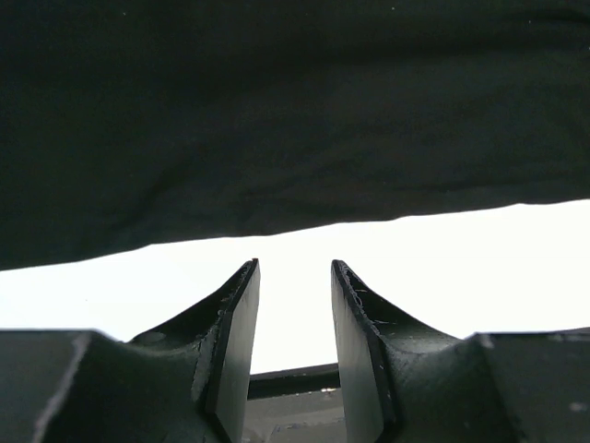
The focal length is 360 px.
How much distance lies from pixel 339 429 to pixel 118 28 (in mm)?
449

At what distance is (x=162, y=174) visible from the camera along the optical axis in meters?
0.233

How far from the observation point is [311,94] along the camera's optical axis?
0.214 m

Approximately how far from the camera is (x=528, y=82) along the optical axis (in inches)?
8.76

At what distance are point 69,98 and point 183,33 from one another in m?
0.076

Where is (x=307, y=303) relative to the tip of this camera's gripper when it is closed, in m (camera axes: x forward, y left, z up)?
(0.167, -0.010, -0.051)

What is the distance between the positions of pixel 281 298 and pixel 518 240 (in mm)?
206

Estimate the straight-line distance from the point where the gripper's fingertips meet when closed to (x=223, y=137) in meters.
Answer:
0.112

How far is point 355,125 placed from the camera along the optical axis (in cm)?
22.7

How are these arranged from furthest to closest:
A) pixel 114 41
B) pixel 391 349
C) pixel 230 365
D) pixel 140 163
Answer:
1. pixel 140 163
2. pixel 114 41
3. pixel 230 365
4. pixel 391 349

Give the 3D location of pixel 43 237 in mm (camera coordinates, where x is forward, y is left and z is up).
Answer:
(246, 176, -9)

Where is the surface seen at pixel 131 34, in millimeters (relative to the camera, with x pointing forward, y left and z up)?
(189, 89, 101)

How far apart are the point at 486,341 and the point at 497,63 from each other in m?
0.233

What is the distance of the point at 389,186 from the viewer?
25.6cm

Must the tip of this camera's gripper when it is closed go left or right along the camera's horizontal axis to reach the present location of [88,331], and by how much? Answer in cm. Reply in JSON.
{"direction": "left", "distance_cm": 1.9}

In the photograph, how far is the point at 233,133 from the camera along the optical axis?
22.3 cm

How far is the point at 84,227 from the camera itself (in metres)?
0.247

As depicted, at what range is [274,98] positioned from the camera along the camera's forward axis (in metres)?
0.214

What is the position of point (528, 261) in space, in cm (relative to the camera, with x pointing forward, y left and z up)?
(31.4, -20.3, -3.3)

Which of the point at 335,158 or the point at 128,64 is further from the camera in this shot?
the point at 335,158

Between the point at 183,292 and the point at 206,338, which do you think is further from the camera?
the point at 183,292

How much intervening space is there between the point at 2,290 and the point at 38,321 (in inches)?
1.53

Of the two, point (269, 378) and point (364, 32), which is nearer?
point (364, 32)

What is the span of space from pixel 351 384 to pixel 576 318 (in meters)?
0.386

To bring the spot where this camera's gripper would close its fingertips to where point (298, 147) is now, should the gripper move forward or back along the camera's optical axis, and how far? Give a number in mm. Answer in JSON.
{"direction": "forward", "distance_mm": 83}

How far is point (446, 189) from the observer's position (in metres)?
0.262

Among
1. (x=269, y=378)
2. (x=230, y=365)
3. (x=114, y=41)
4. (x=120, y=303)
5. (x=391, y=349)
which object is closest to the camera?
(x=391, y=349)
